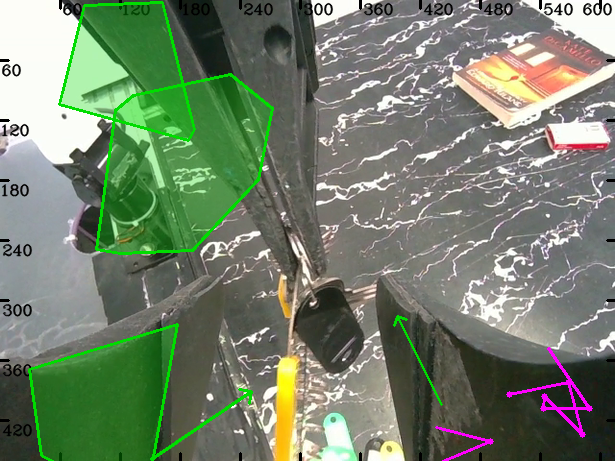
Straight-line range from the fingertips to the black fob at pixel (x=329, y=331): 3 centimetres.
